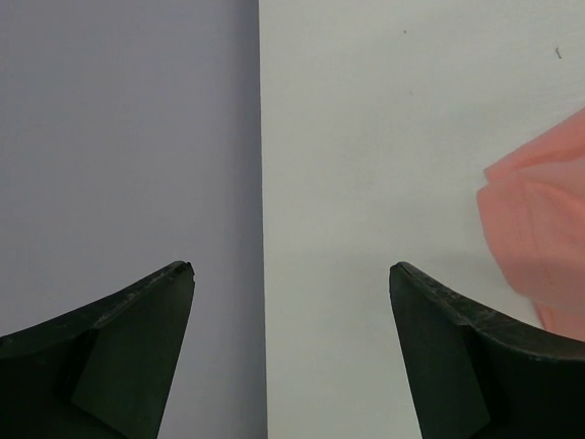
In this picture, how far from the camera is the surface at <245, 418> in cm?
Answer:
46.3cm
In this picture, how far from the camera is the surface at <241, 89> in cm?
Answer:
45.3cm
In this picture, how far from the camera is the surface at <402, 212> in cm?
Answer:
29.0cm
